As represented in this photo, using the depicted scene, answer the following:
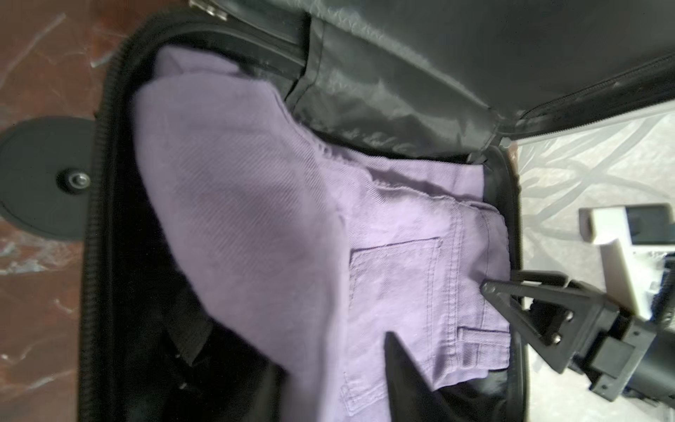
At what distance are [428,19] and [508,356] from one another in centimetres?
34.2

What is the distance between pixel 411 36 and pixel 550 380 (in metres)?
0.83

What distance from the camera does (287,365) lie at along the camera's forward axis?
0.255ft

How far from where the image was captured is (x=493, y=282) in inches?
9.26

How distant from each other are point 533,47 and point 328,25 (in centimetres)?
14.9

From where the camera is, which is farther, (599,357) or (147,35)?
(599,357)

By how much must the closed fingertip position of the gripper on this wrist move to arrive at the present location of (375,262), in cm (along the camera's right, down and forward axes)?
(3.5, -0.8, 11.3)

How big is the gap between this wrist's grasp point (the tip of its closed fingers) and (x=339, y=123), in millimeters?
141

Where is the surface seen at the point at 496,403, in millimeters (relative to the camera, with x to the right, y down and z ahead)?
(197, 223, 291)

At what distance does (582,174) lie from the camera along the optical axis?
0.56 meters

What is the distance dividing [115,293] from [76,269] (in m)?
0.11

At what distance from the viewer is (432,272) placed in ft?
0.82

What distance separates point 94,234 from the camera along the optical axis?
0.07 m

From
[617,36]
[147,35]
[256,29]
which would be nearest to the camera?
[147,35]

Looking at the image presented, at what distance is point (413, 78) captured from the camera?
0.573 feet

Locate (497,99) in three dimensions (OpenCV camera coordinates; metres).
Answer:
(0.157, -0.101, 0.230)

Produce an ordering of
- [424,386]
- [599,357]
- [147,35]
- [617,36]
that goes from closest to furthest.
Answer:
[424,386]
[147,35]
[617,36]
[599,357]

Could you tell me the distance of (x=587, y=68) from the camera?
190 mm

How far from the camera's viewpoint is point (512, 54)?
0.17m

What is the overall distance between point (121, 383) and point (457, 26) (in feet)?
0.75

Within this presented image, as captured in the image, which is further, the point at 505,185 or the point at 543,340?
the point at 505,185

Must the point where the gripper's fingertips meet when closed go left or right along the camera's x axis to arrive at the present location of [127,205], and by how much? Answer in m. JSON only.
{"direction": "left", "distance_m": 0.077}

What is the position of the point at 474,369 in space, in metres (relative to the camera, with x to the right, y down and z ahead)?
(0.156, 0.168, 0.268)

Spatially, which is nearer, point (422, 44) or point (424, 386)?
point (424, 386)

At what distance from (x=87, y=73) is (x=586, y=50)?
1.119 ft

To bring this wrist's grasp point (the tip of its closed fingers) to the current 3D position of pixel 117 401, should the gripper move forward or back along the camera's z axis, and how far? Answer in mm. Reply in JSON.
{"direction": "back", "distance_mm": 20}

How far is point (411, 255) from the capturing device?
9.23 inches
